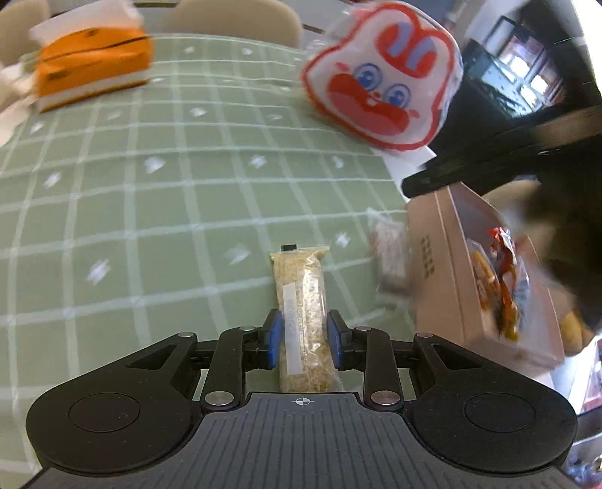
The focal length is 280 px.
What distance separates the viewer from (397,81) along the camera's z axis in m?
0.300

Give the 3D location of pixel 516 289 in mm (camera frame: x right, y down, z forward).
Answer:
(226, 42, 232)

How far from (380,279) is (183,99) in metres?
0.299

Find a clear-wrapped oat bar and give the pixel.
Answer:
[301, 296]

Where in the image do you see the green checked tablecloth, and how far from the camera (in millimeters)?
(150, 210), 189 millimeters

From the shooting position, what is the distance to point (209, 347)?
0.090 meters

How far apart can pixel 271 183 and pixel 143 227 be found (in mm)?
123

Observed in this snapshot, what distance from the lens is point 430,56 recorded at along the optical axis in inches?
10.72

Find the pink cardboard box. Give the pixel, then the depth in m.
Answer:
(444, 278), 0.214 m

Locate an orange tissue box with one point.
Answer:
(90, 67)

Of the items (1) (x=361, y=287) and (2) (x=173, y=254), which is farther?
(1) (x=361, y=287)

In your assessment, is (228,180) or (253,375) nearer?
(253,375)

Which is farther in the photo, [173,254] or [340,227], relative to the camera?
[340,227]

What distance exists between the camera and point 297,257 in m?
0.170

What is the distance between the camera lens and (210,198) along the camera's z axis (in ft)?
0.714

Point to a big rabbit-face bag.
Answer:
(383,87)

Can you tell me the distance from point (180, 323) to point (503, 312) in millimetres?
277

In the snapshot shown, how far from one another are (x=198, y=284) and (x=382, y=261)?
0.530ft

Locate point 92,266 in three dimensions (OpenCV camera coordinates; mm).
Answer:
(-137, 12, 148)

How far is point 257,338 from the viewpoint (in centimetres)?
10.4

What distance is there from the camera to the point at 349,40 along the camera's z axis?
0.933ft

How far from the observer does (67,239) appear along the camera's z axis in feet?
0.484
